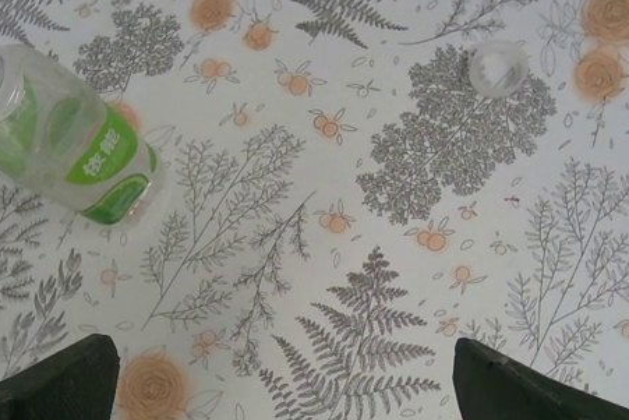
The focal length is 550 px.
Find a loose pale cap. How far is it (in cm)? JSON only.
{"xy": [495, 67], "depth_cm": 33.6}
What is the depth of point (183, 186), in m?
0.35
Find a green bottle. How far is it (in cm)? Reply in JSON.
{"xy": [48, 131], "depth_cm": 24.3}
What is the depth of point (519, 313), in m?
0.32
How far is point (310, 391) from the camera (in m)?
0.33
